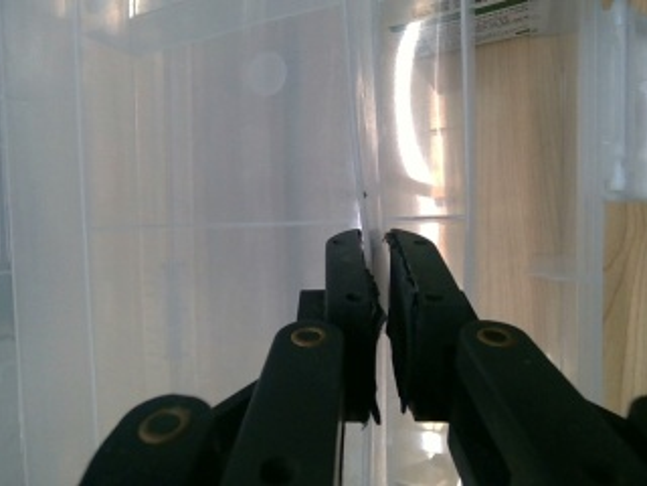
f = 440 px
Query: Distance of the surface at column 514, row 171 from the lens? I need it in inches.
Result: 9.6 inches.
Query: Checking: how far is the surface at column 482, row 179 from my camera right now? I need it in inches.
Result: The depth is 9.9 inches.
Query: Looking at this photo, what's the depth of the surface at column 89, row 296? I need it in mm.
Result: About 302 millimeters from the camera.
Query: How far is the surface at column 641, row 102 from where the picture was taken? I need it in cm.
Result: Approximately 16.9 centimeters.
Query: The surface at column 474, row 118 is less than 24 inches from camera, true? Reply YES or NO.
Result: YES
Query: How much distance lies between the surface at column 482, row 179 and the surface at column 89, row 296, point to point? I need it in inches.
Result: They're about 10.5 inches apart.
